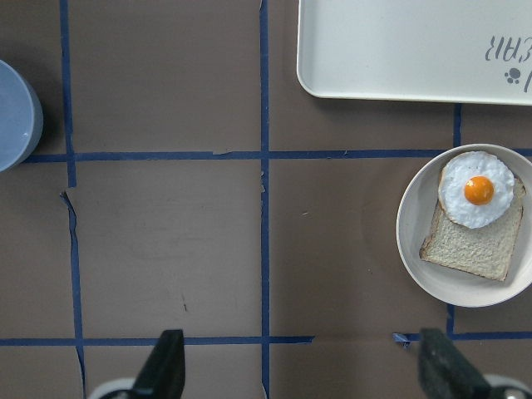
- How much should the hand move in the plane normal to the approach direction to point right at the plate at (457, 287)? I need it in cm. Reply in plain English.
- In the tool frame, pointing the fingers straight at the plate at (457, 287) calls for a shift of 22.2 centimetres right and 8.6 centimetres down.
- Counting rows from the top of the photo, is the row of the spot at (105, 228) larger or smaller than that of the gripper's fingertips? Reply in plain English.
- The row number is smaller for the spot at (105, 228).
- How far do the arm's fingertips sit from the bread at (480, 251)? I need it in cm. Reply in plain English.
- From the fingertips, the distance to the bread at (480, 251) comes to 39.8 centimetres.
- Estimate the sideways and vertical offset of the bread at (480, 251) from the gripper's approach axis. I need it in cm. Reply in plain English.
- The in-plane displacement from the gripper axis to the bread at (480, 251) amounts to 24.6 centimetres right and 3.9 centimetres down.
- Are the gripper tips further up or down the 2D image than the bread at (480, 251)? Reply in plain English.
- In the 2D image, the gripper tips appear further down.
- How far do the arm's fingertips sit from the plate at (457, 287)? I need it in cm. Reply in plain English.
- From the fingertips, the distance to the plate at (457, 287) comes to 39.5 centimetres.
